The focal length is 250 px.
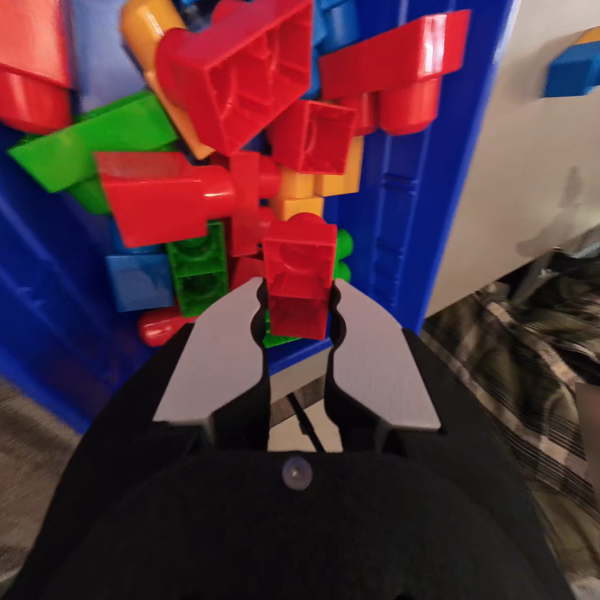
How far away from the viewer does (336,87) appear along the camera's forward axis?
138mm

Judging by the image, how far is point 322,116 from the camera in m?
0.146

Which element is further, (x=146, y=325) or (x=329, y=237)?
(x=146, y=325)

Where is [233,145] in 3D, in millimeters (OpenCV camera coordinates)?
(-29, -67, 109)

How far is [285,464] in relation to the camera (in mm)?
51

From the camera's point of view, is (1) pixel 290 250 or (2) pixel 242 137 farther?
(1) pixel 290 250

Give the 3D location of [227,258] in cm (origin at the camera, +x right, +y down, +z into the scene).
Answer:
(-5.1, -2.9, 17.7)

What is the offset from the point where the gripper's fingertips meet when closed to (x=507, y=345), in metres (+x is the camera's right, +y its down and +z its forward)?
(0.393, 0.095, 0.333)

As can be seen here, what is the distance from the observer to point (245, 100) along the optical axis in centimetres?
11.5

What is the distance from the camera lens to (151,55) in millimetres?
111

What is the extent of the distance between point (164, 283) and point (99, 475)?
0.125m

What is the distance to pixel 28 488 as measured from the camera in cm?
113.1

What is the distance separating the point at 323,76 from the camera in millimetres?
141

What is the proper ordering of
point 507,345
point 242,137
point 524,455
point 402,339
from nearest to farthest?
point 402,339 < point 242,137 < point 524,455 < point 507,345

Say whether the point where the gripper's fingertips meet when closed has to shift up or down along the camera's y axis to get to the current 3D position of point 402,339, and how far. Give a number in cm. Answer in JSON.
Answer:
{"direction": "down", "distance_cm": 2.4}

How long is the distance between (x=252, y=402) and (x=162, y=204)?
0.314ft

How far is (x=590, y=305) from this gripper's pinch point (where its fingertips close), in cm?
72.7

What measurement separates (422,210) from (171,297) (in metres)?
0.173

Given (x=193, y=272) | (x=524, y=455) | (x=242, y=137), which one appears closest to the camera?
(x=242, y=137)

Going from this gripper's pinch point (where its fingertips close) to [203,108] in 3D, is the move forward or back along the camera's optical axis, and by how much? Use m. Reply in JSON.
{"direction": "back", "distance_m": 0.049}

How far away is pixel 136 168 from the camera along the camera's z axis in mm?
108

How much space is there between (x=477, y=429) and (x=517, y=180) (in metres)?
0.422

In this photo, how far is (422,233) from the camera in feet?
0.552

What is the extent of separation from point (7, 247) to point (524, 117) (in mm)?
448

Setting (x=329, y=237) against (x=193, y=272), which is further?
(x=193, y=272)

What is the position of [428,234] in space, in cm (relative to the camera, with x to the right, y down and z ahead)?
(8.4, -4.3, 16.5)

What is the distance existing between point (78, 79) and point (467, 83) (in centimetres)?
18.6
